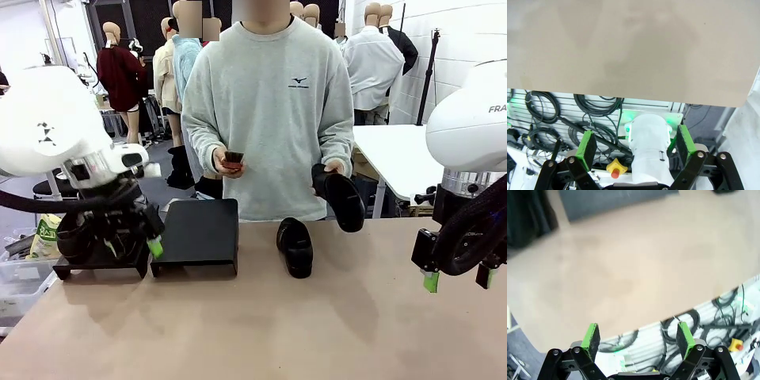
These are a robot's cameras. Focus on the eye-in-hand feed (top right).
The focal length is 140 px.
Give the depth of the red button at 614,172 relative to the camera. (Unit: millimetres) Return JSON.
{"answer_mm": 616}
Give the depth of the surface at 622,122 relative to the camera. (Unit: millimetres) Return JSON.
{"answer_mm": 547}
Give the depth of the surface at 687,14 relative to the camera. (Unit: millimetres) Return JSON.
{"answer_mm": 214}
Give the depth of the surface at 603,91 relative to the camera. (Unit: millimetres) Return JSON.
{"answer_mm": 314}
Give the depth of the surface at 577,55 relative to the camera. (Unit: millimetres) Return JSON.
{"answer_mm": 268}
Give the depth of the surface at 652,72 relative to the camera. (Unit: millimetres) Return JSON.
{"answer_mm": 283}
